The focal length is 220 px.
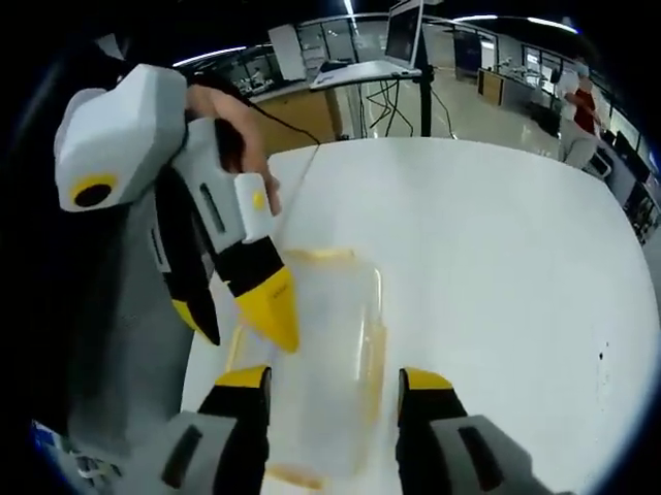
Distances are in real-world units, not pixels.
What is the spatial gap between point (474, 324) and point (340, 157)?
37.6 cm

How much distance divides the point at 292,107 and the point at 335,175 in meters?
1.60

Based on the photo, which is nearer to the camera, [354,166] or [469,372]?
[469,372]

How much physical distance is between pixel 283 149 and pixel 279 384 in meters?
2.06

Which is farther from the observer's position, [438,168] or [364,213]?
[438,168]

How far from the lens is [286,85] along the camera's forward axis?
1.29m

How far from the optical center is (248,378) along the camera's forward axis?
8.8 centimetres

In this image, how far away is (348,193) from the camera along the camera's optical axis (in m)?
0.33

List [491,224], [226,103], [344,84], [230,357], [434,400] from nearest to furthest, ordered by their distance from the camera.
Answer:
[434,400]
[226,103]
[230,357]
[491,224]
[344,84]

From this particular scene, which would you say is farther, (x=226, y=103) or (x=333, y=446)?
(x=333, y=446)

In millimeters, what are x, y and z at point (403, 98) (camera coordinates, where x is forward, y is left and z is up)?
(2502, -1114, 2580)

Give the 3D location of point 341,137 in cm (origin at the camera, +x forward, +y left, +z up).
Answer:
(186.2, -9.8, 124.1)

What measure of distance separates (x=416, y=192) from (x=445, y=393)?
0.30m

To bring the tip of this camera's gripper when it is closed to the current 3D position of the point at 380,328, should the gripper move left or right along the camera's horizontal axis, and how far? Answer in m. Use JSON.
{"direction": "right", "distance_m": 0.038}

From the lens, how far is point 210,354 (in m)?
0.23

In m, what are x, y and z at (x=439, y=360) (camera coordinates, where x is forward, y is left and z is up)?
(0.178, -0.105, -0.093)

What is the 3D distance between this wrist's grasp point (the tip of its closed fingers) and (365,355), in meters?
0.08

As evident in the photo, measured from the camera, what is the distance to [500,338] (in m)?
0.17

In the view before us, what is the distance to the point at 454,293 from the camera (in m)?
0.21

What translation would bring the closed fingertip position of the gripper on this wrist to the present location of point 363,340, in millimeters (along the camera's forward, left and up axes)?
(79, -20, -21)

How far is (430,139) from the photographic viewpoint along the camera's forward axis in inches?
15.56

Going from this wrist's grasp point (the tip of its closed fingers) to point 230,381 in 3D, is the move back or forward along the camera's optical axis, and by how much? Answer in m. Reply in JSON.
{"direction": "back", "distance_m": 0.044}

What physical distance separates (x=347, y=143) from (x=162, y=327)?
1.631 feet

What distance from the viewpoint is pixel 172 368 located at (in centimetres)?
23.8

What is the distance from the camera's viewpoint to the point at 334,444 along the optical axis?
0.499ft

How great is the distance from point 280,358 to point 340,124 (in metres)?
2.17

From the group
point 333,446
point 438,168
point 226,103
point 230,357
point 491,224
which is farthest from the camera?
point 438,168
